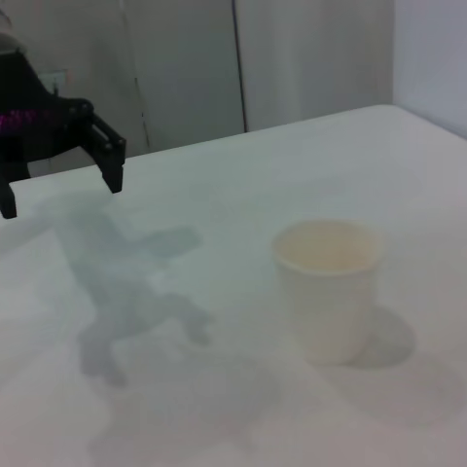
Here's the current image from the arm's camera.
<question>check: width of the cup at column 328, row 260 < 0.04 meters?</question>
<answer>Nope.</answer>
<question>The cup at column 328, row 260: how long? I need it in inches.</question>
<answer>4.0 inches.</answer>
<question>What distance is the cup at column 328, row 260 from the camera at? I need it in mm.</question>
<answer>430 millimeters.</answer>
